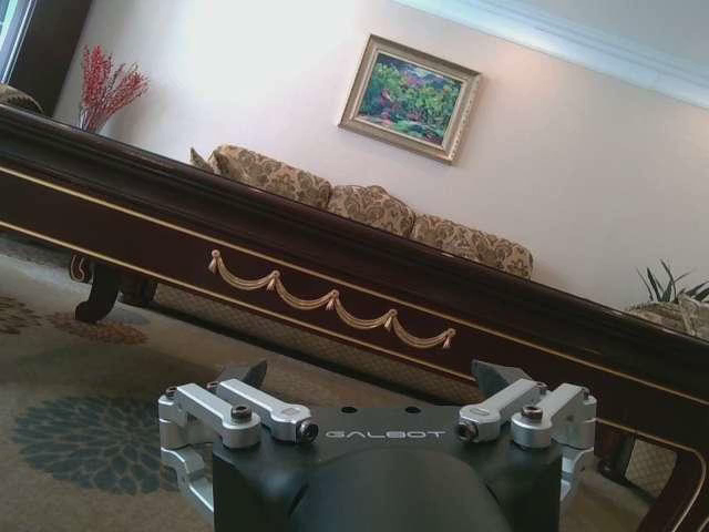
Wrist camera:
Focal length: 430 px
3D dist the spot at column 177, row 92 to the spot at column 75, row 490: 2.8 m
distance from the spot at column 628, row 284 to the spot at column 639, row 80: 1.4 m
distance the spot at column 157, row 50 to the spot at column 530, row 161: 2.6 m
